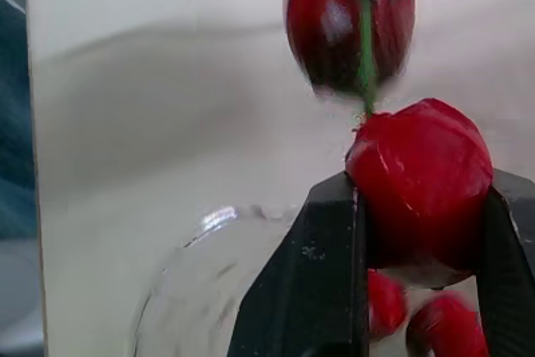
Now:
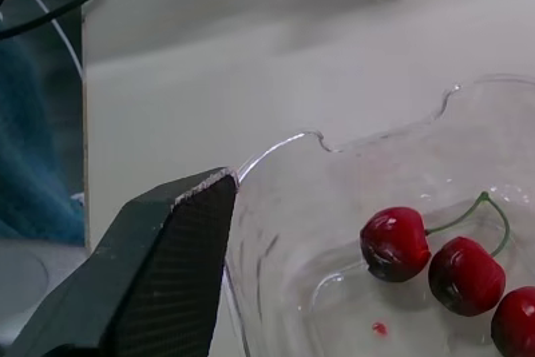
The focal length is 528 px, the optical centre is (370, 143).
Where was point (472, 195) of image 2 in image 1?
hidden
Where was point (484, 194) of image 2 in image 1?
hidden
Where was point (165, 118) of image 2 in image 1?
[116, 133]
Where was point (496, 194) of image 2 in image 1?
hidden
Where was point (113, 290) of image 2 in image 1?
on the gripper
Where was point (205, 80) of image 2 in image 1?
[158, 82]
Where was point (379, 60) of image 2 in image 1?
hidden
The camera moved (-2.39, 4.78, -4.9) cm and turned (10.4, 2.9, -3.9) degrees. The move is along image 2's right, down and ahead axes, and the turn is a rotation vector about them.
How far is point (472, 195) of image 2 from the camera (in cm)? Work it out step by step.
In image 1: hidden, so can't triangulate
Depth ≈ 26.1 cm
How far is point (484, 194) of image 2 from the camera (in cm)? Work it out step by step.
In image 1: hidden, so can't triangulate
Depth ≈ 26.1 cm
